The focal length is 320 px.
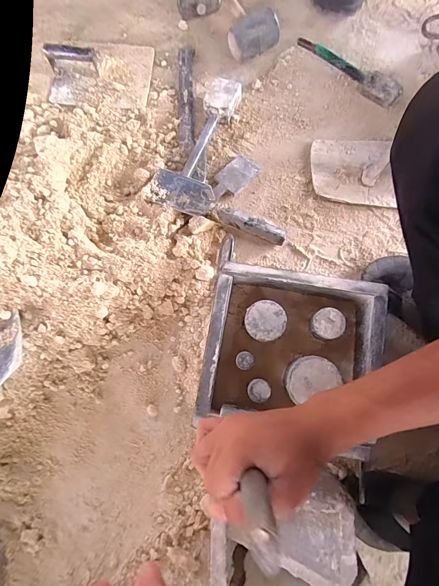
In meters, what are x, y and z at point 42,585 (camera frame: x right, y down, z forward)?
(-0.282, 0.466, 0.511)

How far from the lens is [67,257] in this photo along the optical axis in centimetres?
54.4

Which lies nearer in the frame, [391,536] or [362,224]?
[391,536]

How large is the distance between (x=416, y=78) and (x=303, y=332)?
59.4 cm

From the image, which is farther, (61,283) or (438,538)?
(61,283)

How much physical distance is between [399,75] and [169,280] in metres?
0.643

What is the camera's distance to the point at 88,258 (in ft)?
1.778

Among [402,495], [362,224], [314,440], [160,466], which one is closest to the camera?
[314,440]

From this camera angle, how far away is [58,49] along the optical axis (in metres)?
0.627

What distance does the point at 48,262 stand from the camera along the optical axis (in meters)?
0.536

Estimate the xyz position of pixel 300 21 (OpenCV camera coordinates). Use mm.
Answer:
(176, -591, 700)

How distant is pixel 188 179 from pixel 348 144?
1.065 feet

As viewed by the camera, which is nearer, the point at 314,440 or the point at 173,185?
the point at 314,440

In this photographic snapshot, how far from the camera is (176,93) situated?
670mm

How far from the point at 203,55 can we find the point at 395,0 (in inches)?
16.74

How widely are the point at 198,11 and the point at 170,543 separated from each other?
1.010 metres

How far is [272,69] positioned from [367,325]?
57.7cm

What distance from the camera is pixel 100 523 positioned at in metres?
0.527

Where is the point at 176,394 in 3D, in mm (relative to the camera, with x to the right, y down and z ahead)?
(-75, 178, 562)

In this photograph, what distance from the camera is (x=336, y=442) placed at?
0.262 meters

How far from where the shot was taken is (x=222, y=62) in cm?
69.6

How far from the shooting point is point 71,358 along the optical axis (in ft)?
1.825

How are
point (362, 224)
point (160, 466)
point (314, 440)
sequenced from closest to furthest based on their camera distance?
point (314, 440), point (160, 466), point (362, 224)
